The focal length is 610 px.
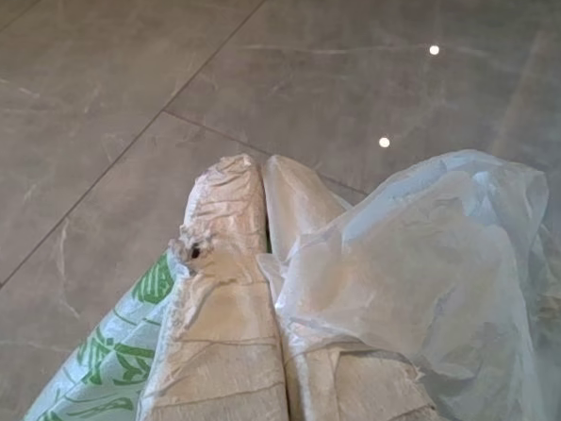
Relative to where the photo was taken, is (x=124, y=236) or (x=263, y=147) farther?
(x=263, y=147)

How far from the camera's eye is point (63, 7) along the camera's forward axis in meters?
1.23

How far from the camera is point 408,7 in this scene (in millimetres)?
1311

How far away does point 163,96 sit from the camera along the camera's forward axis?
1077mm

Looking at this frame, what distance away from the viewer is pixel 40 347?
76.0 centimetres

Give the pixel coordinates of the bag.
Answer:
[423,274]

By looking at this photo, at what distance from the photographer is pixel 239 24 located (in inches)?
48.53

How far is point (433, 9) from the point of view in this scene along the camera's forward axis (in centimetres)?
131.2

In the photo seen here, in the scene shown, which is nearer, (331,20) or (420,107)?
(420,107)

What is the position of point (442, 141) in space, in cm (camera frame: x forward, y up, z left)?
(106.8, 11.7, -26.8)

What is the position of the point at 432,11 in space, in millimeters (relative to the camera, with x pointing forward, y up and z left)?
(1307, 411, -308)

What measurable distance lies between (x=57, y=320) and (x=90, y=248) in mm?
121

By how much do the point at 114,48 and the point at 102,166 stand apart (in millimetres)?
309

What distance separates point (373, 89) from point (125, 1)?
0.55 metres

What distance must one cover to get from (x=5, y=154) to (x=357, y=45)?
0.69m

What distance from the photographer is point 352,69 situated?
1.17 meters

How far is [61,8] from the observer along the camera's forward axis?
1226 millimetres
